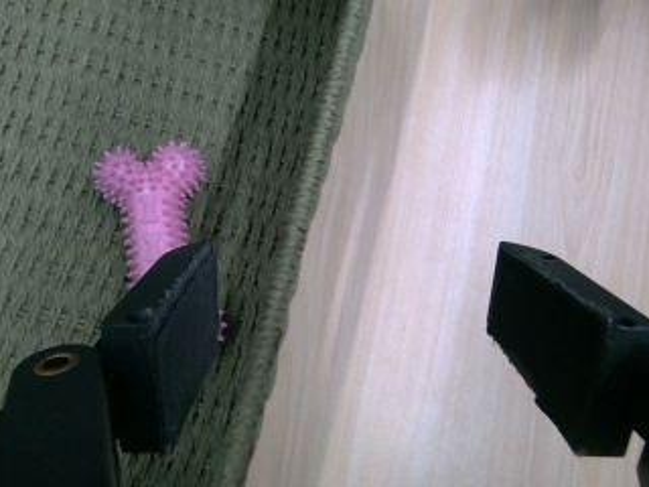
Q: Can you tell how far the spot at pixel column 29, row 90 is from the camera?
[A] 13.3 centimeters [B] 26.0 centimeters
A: [B] 26.0 centimeters
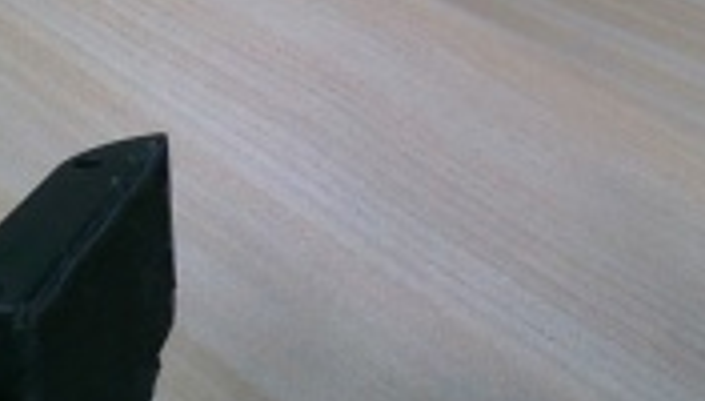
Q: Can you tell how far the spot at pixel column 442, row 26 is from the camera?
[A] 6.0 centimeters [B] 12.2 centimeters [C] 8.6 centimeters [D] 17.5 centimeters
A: [D] 17.5 centimeters
